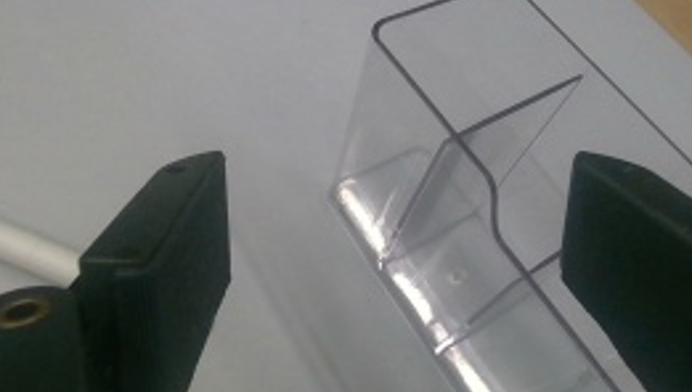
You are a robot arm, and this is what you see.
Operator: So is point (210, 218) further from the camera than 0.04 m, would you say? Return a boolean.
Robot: True
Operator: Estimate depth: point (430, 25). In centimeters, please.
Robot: 18.8 cm from the camera.
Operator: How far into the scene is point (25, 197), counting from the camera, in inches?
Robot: Depth: 9.2 in.
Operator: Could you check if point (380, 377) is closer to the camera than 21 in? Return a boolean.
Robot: True
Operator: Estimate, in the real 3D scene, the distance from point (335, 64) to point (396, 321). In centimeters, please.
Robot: I'd say 13.6 cm.
